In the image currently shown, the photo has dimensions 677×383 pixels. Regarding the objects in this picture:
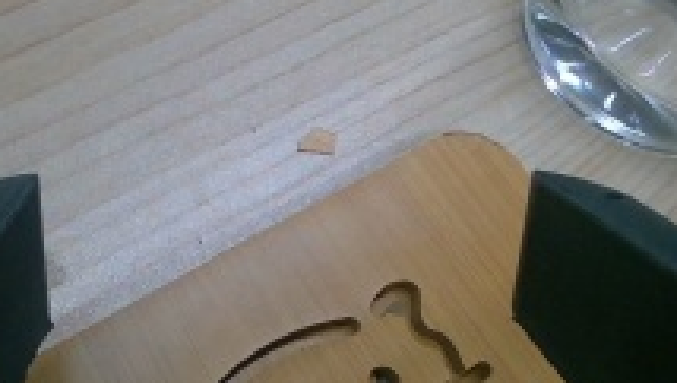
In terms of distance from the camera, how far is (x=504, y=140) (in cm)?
17.0

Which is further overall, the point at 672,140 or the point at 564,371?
the point at 672,140

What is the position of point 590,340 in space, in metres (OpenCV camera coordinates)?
(0.030, 0.018, 0.091)

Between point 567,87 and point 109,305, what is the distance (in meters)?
0.121

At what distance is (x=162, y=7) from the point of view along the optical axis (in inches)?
6.20

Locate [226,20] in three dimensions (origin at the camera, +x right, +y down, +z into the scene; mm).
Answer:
(-27, -41, 161)

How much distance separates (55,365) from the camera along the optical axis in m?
0.113

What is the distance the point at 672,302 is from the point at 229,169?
0.296 feet

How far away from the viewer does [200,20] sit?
0.159 m

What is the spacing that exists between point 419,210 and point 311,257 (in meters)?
0.025

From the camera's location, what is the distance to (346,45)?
16.8 cm

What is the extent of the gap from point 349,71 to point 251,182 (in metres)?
0.039

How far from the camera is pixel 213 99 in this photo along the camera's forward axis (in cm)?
15.1

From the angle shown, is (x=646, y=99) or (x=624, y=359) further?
(x=646, y=99)

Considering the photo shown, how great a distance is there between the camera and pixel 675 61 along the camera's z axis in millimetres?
190

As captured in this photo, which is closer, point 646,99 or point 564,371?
point 564,371

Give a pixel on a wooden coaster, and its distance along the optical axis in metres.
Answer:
(333,381), 0.127 metres

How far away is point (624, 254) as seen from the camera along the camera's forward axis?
0.276 ft
